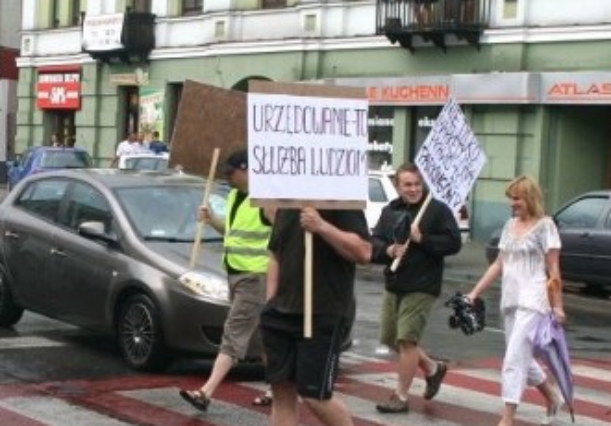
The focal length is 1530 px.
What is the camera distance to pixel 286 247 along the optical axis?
760 cm

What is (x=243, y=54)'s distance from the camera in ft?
115

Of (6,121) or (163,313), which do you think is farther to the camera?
(6,121)

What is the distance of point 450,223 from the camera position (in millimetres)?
10347

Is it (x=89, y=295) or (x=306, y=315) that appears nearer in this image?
(x=306, y=315)

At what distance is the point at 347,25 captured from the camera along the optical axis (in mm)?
32519

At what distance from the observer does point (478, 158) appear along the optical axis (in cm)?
1088

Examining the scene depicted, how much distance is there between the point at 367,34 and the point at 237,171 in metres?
23.5

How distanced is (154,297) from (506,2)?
18.6m

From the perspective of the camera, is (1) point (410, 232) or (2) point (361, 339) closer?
(1) point (410, 232)

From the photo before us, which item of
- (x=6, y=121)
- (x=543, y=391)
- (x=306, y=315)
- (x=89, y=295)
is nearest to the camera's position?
(x=306, y=315)

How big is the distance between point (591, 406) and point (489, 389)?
84 centimetres

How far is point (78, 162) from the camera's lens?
3234 cm

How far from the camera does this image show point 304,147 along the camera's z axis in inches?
306

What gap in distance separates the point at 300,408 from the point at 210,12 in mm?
26791

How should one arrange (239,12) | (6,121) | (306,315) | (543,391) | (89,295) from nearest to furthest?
(306,315), (543,391), (89,295), (239,12), (6,121)

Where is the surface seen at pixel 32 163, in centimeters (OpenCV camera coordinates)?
(-571, -103, 3172)

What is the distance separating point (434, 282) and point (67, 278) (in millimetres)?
3622

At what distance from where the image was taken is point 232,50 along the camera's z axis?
3542 centimetres

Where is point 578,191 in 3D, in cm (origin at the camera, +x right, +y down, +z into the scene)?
(497, -39, 2827)

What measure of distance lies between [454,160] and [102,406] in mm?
2935

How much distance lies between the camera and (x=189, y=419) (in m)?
9.75

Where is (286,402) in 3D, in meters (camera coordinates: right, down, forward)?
(-0.10, 0.94, 7.57)
